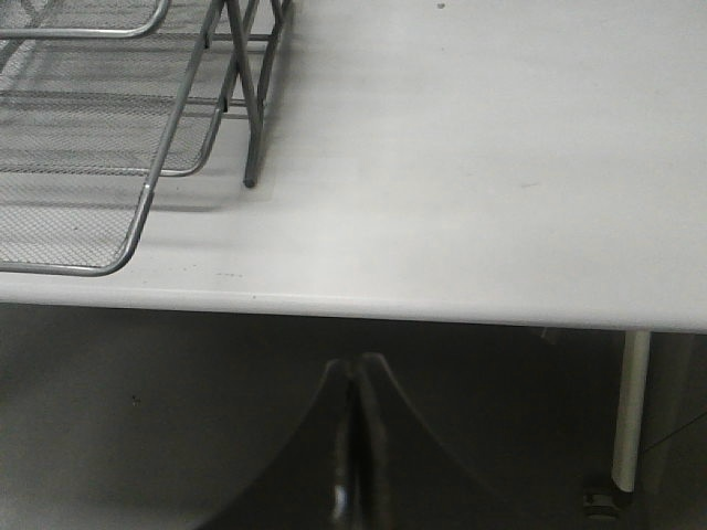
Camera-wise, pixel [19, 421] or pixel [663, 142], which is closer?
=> Pixel [663, 142]
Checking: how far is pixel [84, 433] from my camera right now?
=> 113.0cm
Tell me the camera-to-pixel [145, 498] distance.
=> 105.0cm
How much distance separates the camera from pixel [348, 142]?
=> 50.7cm
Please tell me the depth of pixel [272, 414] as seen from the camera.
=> 112.1cm
